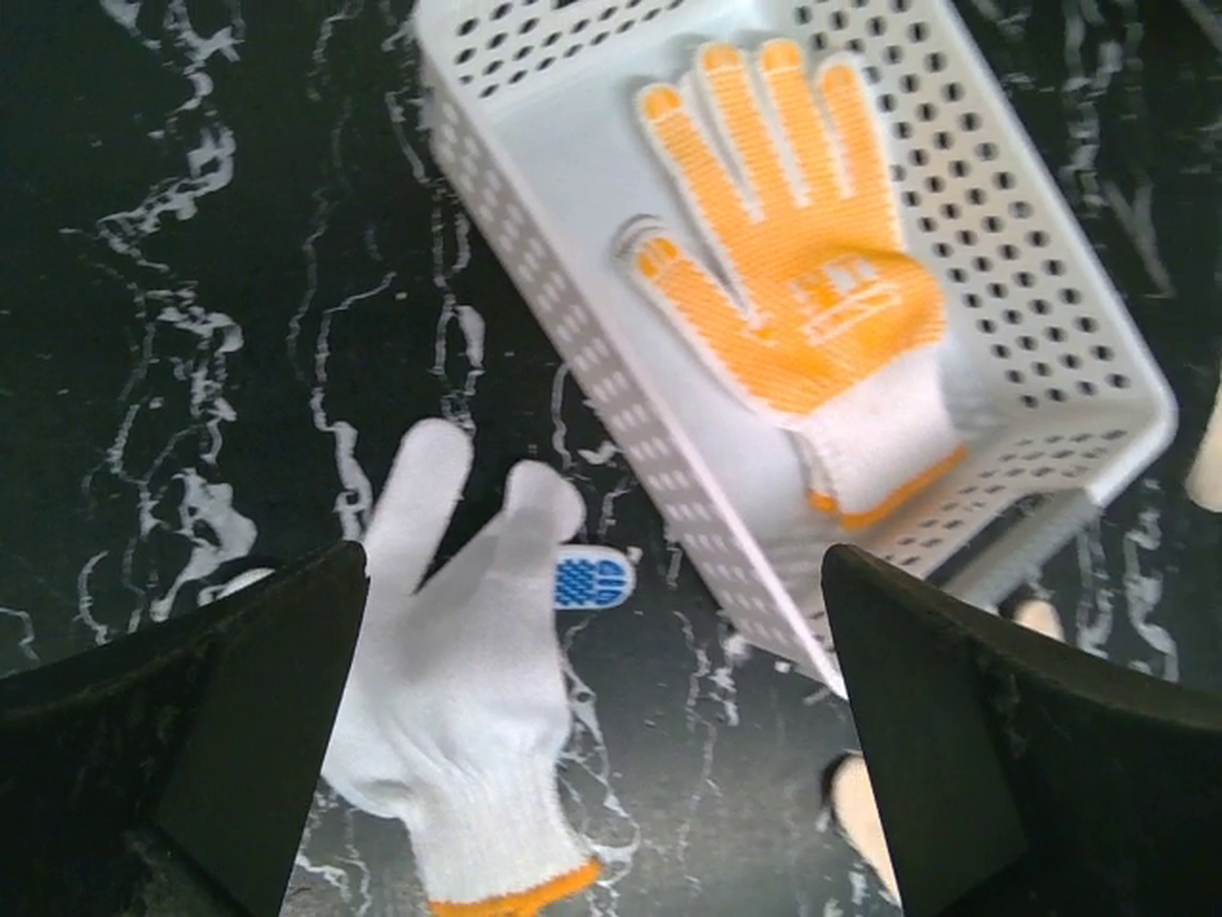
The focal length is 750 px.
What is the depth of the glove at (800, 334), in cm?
34.9
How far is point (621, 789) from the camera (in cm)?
32.7
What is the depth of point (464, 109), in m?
0.25
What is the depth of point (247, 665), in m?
0.10
